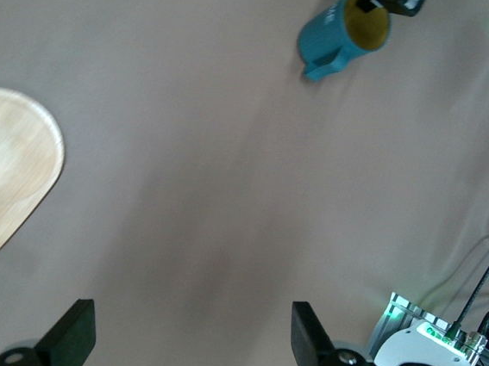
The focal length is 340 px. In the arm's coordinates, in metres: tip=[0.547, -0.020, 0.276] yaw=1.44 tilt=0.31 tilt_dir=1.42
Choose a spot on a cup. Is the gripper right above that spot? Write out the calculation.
Cup: at (342, 35)
Where the gripper would land: (141, 210)
Gap right in the picture ≈ 0.244 m
Gap up in the picture ≈ 0.214 m
Picture right, in the arm's axes = (cos(yaw), sin(yaw)) = (cos(1.44), sin(1.44)) = (0.130, 0.991)
Picture up, in the arm's axes = (-sin(yaw), cos(yaw)) = (-0.991, 0.130)
Move = gap right · picture right + gap up · picture up = 0.244 · (0.130, 0.991) + 0.214 · (-0.991, 0.130) = (-0.180, 0.270) m
New position = tip + move = (0.547, -0.020) + (-0.180, 0.270) = (0.367, 0.250) m
Distance to move = √((-0.180)² + 0.270²) = 0.324 m
Lined up (within 0.02 m)? 0.324 ≥ 0.02, so no
